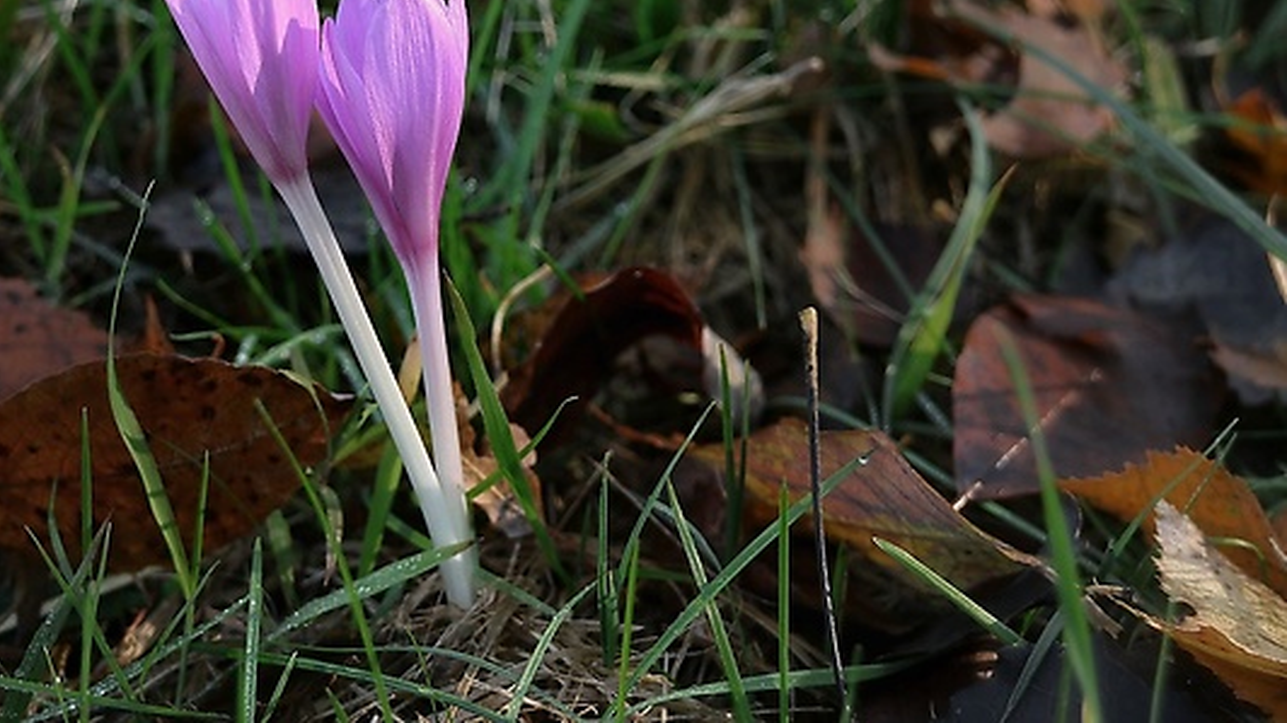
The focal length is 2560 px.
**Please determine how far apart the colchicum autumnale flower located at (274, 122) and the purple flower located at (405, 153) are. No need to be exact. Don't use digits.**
Two centimetres

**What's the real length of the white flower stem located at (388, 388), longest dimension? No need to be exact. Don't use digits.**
Eight centimetres

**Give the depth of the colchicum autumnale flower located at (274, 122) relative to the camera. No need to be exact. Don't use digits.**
Forty-four centimetres

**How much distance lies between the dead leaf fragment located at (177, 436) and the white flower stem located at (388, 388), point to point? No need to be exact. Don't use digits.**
Five centimetres

